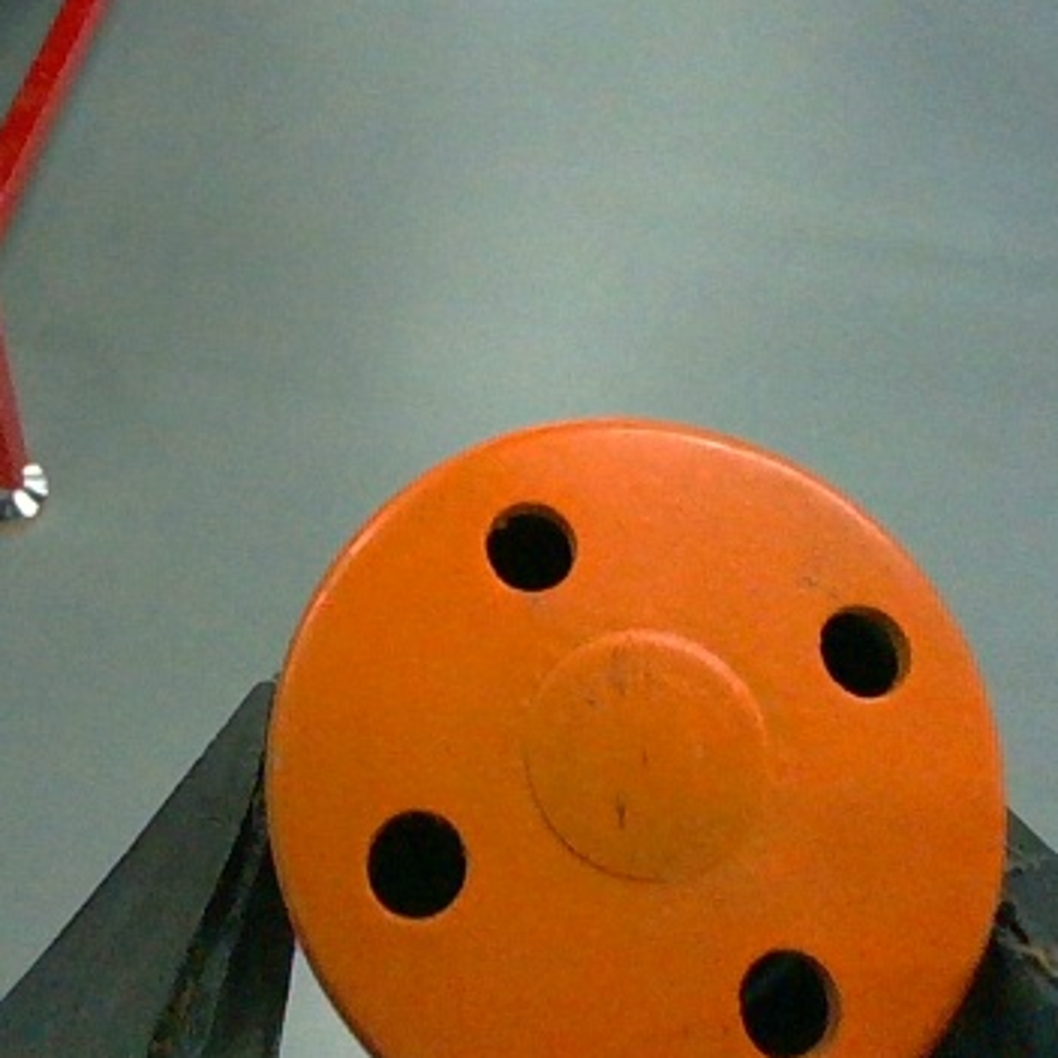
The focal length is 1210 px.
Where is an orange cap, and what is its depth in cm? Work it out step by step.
Location: (641, 807)
Opposite edges: (269, 757), (996, 757)
Size in pixels = 996 - 269 = 727 px
Real size ≈ 4.5 cm
Depth = focal length · real size / size in pixels = 1210 · 4.5 / 727 = 7.5 cm
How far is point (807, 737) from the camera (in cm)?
7.2
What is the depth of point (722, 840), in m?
0.070
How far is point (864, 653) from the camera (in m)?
0.078
